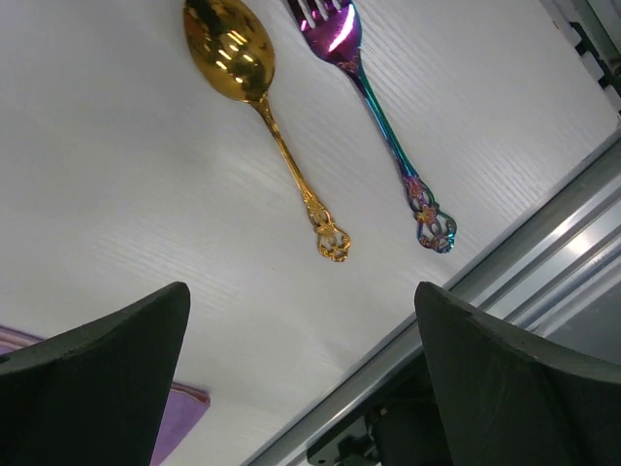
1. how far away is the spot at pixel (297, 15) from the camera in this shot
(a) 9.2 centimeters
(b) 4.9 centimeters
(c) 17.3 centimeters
c
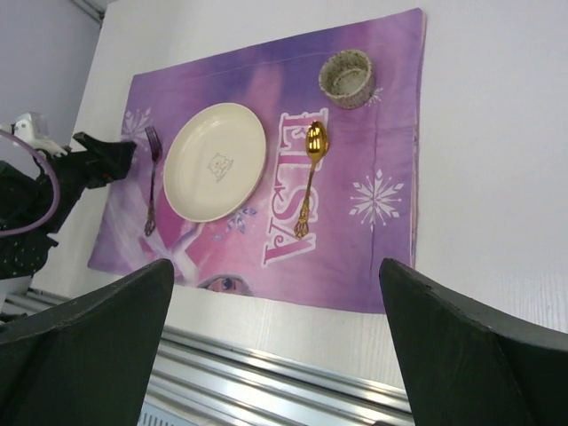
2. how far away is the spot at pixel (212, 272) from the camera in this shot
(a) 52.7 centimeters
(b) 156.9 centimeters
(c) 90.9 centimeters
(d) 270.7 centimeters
a
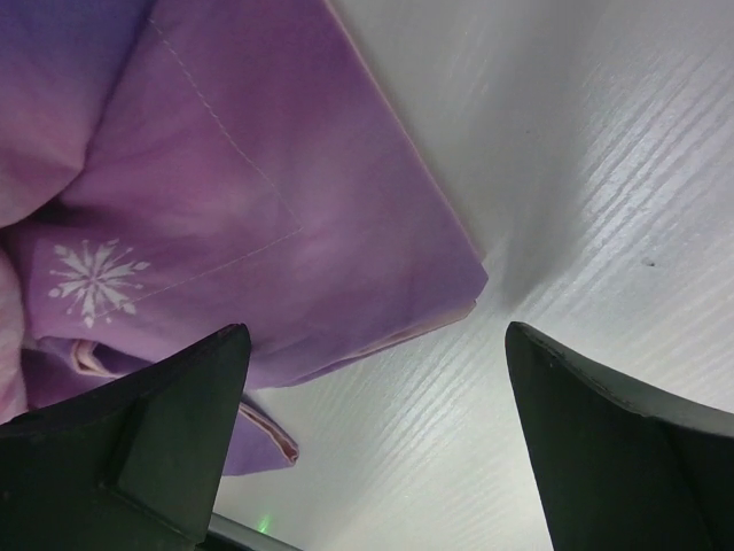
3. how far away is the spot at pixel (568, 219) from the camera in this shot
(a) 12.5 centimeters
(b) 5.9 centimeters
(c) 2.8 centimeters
a
